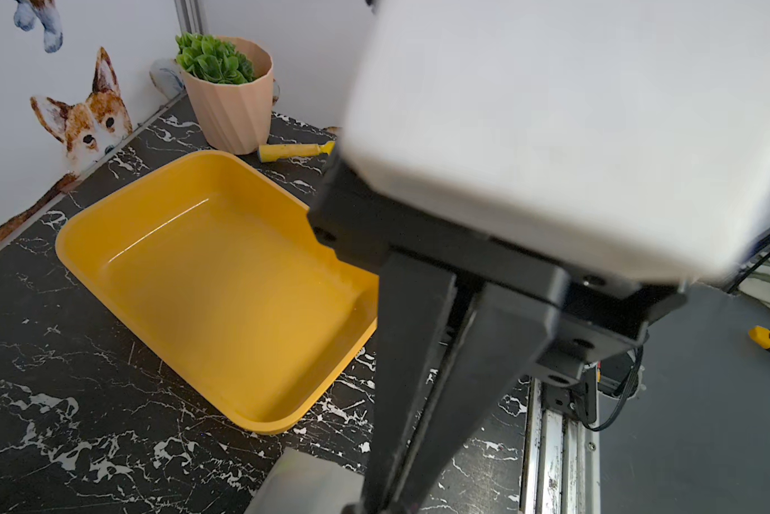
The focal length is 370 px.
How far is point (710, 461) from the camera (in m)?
0.489
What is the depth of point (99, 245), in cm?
46.1
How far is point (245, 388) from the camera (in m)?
0.429
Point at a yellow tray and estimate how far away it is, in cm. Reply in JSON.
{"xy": [197, 254], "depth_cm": 50.9}
